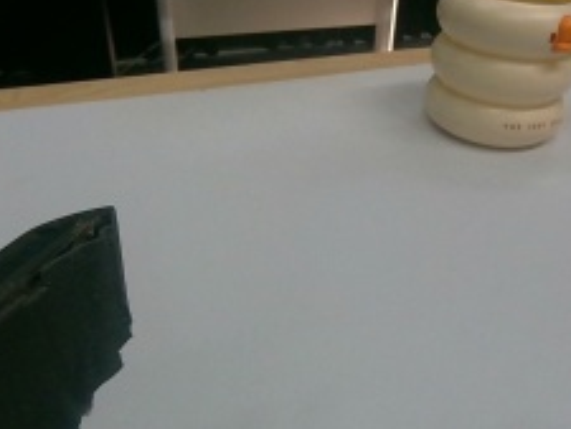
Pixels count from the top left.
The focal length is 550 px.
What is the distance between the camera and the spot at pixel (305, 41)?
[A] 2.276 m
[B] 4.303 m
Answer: [A] 2.276 m
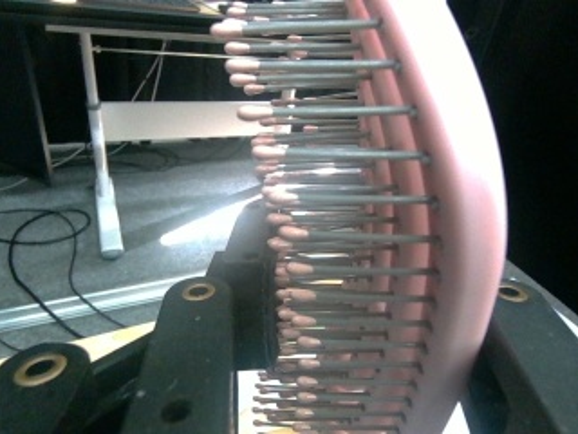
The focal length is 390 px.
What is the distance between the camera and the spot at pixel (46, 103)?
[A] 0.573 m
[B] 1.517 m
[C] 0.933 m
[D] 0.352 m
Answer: [B] 1.517 m
